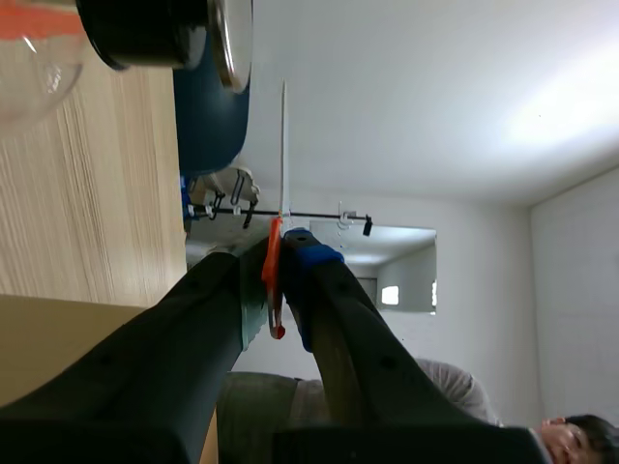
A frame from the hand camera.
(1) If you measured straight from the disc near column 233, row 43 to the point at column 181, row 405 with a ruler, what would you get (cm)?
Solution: 9
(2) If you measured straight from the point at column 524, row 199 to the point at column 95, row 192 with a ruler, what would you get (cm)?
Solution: 240
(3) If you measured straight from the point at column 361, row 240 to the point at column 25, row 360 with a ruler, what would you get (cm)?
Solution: 234
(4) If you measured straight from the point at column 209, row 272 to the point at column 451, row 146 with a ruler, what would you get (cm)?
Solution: 177
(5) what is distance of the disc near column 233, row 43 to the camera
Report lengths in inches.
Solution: 4
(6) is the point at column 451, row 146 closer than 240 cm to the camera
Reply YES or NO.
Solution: YES.
